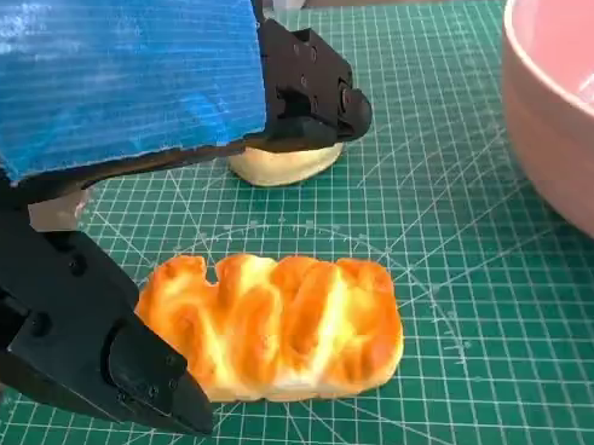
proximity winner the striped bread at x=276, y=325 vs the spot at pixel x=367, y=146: striped bread at x=276, y=325
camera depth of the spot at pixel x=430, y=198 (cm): 28.2
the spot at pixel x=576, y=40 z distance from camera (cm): 29.1
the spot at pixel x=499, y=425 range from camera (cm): 19.9
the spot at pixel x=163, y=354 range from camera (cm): 9.5
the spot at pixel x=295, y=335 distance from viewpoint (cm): 18.4
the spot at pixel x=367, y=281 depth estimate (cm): 20.1
